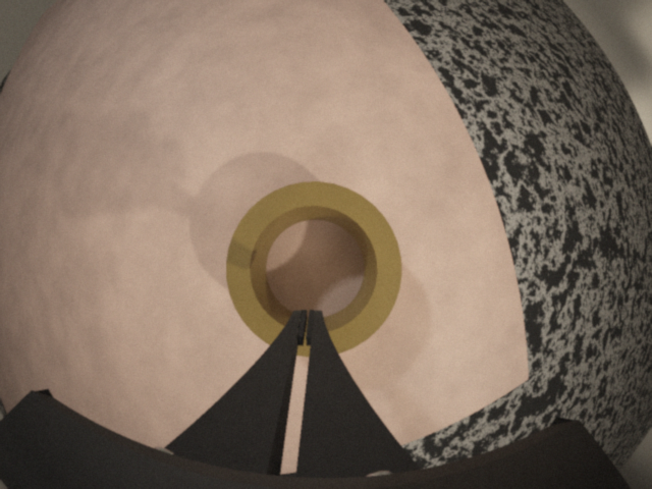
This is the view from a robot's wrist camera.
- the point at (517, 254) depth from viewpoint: 1.048 meters
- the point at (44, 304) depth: 0.188 meters
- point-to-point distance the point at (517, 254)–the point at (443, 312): 1.198 meters
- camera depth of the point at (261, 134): 0.207 meters
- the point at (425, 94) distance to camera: 0.214 meters
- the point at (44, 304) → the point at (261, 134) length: 0.353 meters
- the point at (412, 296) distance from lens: 0.199 meters
